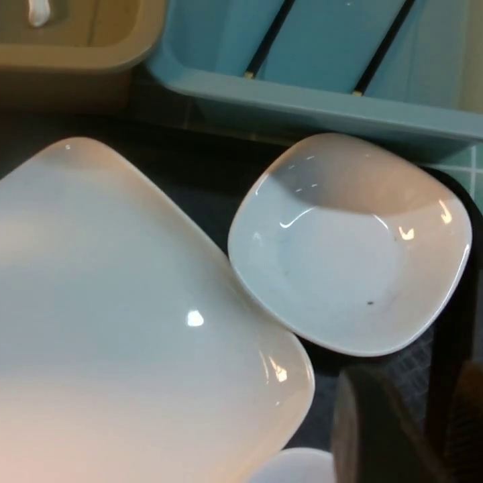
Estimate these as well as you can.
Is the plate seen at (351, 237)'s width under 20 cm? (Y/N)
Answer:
Y
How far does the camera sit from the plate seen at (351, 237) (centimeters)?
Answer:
Approx. 37.6 cm
